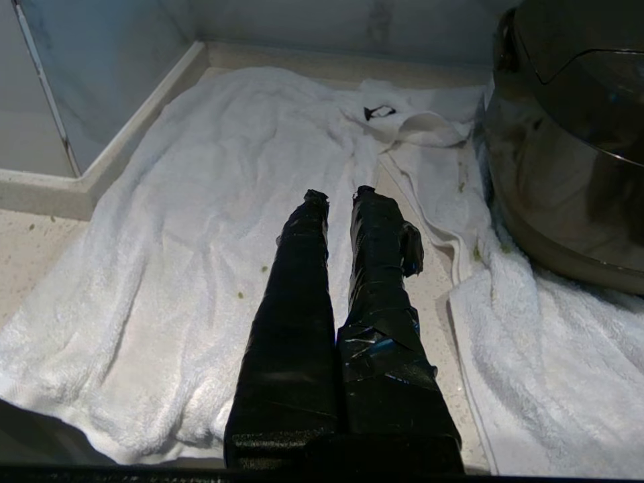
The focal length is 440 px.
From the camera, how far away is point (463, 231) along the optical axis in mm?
479

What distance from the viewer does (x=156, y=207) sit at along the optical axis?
0.47 m

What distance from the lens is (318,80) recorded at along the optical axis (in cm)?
72.5

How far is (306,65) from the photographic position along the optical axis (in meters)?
0.74

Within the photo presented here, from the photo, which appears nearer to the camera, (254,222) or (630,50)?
(630,50)

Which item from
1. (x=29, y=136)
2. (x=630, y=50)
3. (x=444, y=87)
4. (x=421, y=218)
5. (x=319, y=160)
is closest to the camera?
(x=630, y=50)

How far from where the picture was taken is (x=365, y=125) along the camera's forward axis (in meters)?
0.60

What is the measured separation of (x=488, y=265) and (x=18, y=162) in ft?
1.58

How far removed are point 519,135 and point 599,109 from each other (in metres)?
0.08

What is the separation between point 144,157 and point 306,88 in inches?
11.57

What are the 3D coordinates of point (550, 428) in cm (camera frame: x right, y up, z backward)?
(16.3, -13.5, -33.1)

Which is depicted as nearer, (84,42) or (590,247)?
(590,247)

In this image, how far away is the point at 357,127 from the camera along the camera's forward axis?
61.1 cm

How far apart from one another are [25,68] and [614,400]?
1.793 ft

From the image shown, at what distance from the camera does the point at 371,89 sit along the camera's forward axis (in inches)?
25.94

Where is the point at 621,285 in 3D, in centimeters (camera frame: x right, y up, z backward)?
(25.0, -3.7, -39.5)

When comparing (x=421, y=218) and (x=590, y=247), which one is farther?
(x=421, y=218)

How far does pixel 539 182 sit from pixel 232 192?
0.31 meters

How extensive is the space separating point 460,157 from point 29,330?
1.682 ft

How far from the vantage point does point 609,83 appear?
32.3 cm

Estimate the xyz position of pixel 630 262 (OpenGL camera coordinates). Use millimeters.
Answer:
(241, -17, -371)

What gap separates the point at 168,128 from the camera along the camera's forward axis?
0.57m

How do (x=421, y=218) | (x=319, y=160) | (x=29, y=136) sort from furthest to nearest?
(x=319, y=160), (x=421, y=218), (x=29, y=136)
